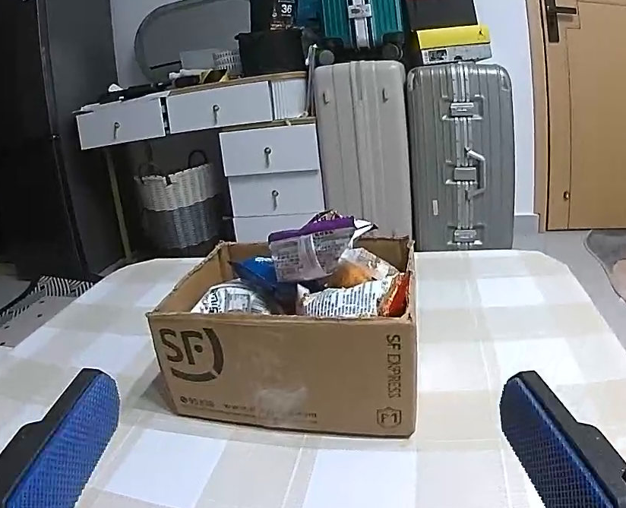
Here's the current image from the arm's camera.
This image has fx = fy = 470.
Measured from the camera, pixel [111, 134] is 185 centimetres away.
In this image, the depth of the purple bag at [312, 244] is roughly 39 centimetres.
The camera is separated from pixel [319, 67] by 164 centimetres.
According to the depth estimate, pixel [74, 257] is 211 centimetres from the camera.
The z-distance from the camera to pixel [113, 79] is 221 centimetres.
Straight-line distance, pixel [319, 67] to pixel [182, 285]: 142 centimetres.
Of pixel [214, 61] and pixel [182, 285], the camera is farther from pixel [214, 61].
